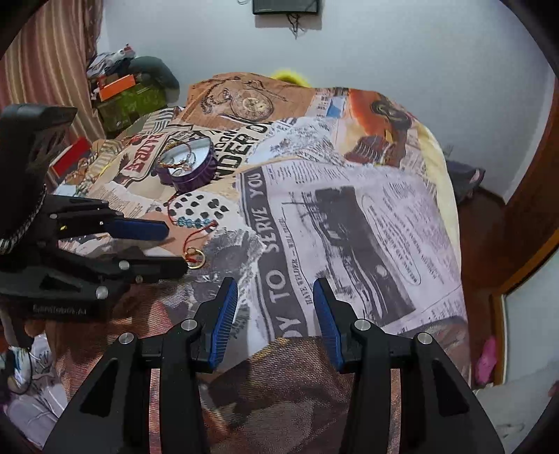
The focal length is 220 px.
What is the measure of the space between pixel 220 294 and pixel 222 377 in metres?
0.053

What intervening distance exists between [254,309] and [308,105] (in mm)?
688

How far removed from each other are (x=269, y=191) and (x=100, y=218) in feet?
0.578

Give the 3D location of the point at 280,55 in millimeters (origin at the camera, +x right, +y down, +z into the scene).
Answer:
(54, -1126, 1042)

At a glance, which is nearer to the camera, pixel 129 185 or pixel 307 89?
pixel 129 185

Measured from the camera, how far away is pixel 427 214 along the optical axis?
0.802 ft

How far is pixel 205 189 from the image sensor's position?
236 mm

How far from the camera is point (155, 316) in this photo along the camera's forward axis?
12.0cm

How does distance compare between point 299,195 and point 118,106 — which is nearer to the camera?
point 299,195

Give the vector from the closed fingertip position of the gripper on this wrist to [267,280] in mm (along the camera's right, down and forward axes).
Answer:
(-5, 2, 35)

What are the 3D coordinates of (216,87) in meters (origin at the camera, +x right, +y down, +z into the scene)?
(-0.174, -0.447, 0.549)

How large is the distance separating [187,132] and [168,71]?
1369 millimetres

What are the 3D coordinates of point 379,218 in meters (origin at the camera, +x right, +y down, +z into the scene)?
(0.131, -0.015, 0.240)

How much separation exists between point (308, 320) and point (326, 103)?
716mm

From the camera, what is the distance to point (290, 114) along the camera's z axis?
580 mm

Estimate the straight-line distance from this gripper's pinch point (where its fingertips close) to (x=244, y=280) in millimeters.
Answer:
39

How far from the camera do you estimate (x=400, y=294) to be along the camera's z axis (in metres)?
0.168

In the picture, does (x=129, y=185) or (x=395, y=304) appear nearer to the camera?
(x=395, y=304)

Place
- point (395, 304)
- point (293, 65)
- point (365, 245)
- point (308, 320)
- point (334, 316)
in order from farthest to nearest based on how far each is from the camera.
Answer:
point (293, 65), point (365, 245), point (395, 304), point (308, 320), point (334, 316)

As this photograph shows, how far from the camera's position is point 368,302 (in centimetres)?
16.1

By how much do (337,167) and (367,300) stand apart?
0.203m

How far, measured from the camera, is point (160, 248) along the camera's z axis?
17.6 cm

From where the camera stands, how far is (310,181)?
256 mm

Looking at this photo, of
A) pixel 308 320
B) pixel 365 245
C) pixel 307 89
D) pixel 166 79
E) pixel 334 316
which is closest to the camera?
pixel 334 316

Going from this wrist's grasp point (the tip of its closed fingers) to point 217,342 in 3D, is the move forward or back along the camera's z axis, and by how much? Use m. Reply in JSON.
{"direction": "back", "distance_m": 0.056}

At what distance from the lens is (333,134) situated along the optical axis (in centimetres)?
40.4

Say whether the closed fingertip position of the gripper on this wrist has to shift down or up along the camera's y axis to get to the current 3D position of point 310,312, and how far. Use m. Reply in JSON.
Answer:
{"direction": "down", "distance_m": 0.022}
